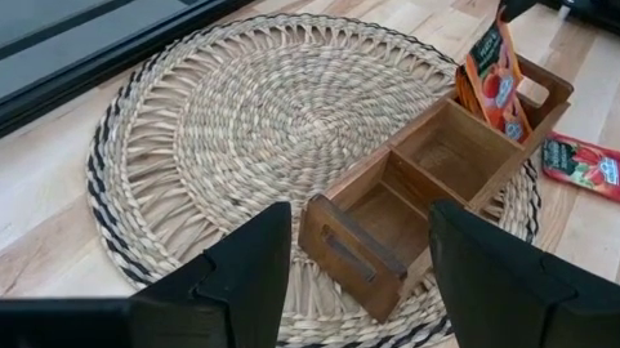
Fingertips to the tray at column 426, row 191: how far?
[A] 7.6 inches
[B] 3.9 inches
[A] 7.6 inches
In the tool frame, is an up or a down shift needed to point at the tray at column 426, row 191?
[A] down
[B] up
[A] down
